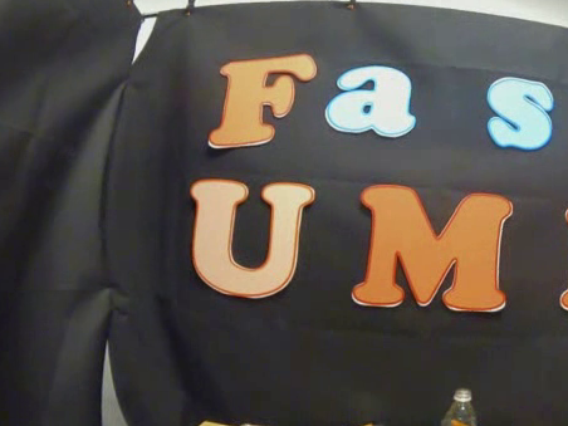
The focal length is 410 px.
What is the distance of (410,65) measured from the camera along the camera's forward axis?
921mm

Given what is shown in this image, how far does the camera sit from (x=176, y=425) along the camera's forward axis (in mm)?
982

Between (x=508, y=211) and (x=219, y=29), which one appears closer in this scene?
(x=508, y=211)

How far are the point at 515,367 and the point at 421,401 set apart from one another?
245 millimetres

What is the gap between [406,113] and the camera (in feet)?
2.996

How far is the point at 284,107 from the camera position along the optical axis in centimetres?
98.7

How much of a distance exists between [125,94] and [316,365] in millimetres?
1003

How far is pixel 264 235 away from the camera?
964mm

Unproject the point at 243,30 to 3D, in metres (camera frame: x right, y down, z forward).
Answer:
(-0.153, -0.579, 1.045)

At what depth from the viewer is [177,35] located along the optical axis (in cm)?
109.5

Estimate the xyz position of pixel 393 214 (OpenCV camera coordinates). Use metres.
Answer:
(0.245, 0.003, 0.875)

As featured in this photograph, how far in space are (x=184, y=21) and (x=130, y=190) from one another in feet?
1.925

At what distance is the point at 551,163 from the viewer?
0.785m

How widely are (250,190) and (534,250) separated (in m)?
0.691

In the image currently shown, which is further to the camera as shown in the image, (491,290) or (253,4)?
(253,4)

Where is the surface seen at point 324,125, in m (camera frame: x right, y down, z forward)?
(0.091, -0.242, 0.954)

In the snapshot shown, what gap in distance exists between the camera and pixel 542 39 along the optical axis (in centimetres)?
84.2

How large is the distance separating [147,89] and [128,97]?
6.9 centimetres

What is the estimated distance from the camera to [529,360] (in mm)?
738

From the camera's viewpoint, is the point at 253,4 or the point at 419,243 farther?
the point at 253,4

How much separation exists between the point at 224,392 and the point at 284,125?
0.780m
